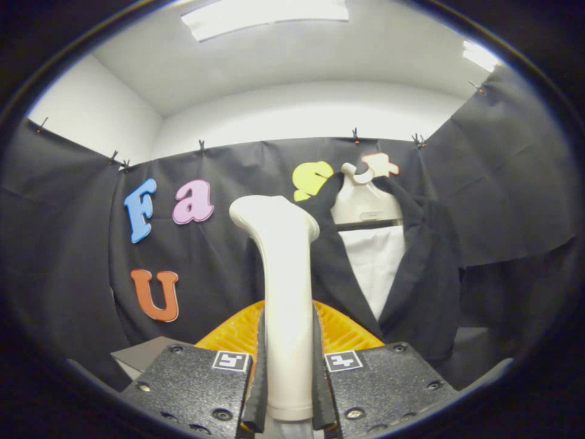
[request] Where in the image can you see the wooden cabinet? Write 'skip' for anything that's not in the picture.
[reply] skip
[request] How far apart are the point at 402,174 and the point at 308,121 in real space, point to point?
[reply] 60 centimetres.
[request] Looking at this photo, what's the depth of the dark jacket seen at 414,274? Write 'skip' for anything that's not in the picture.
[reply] 26 centimetres.
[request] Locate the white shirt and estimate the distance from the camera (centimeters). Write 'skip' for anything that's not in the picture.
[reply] 378,267, 29 centimetres
